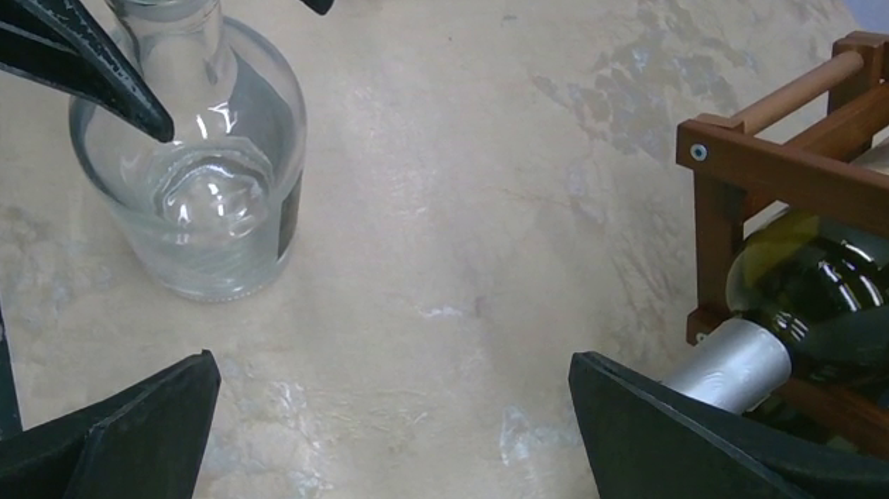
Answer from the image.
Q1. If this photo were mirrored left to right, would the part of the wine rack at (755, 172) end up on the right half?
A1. no

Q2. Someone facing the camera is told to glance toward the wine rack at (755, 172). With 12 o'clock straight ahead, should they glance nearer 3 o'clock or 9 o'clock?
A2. 9 o'clock

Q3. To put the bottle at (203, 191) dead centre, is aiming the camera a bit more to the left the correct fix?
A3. yes

